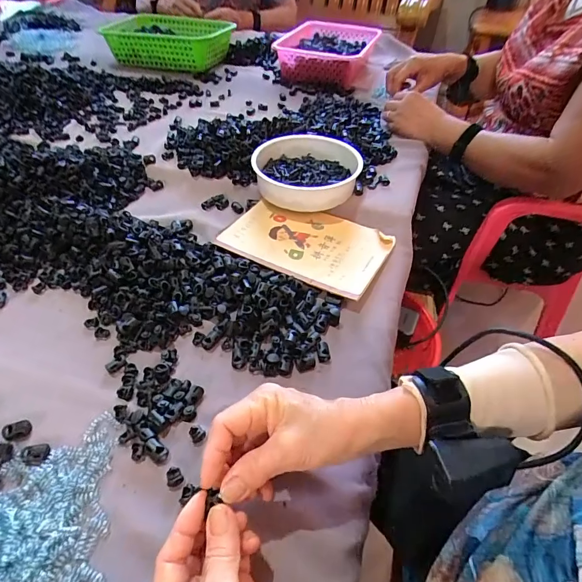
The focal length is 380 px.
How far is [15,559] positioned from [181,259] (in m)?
0.308

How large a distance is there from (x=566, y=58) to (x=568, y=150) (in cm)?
14.8

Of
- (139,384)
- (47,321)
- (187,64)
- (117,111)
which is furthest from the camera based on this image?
(187,64)

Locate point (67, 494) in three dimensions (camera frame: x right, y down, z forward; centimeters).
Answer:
(-17.6, 16.0, 30.3)

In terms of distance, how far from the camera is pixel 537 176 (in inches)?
24.11

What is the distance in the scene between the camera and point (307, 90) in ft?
2.951

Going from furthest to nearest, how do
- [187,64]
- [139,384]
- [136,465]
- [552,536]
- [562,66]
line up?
1. [187,64]
2. [562,66]
3. [139,384]
4. [136,465]
5. [552,536]

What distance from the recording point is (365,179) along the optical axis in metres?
0.612

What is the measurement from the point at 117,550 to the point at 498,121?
2.912ft

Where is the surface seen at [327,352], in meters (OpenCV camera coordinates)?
(0.039, 0.065, 0.403)

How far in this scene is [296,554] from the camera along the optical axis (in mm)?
282

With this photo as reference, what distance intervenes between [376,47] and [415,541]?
120.2cm

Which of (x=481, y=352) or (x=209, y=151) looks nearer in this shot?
(x=209, y=151)

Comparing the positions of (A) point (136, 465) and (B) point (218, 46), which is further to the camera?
(B) point (218, 46)

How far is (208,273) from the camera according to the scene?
46.4cm

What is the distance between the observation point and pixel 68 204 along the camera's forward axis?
0.517 metres

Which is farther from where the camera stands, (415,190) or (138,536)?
(415,190)

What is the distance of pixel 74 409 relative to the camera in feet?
1.168

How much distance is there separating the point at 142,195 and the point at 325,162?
11.88 inches

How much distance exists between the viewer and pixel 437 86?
841 millimetres

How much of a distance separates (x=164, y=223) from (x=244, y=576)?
0.438 metres

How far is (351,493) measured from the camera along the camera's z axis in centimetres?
31.1

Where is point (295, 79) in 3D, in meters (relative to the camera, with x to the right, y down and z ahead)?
(0.012, -0.510, 0.925)
